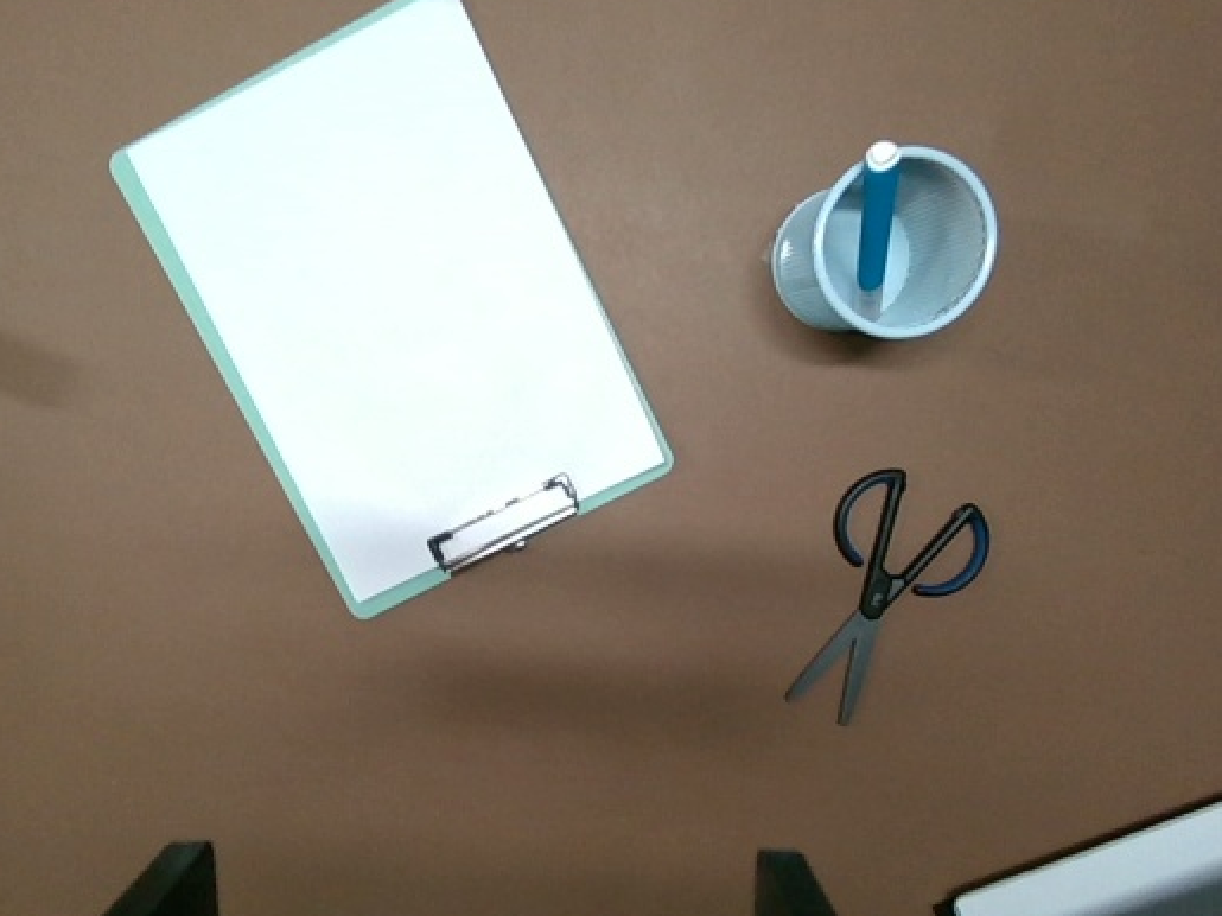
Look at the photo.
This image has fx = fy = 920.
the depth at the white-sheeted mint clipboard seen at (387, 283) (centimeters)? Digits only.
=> 53.8
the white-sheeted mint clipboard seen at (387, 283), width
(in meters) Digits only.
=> 0.221
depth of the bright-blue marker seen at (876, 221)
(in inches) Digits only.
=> 17.7
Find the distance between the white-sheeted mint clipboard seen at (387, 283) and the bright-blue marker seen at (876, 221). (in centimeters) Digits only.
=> 27.1
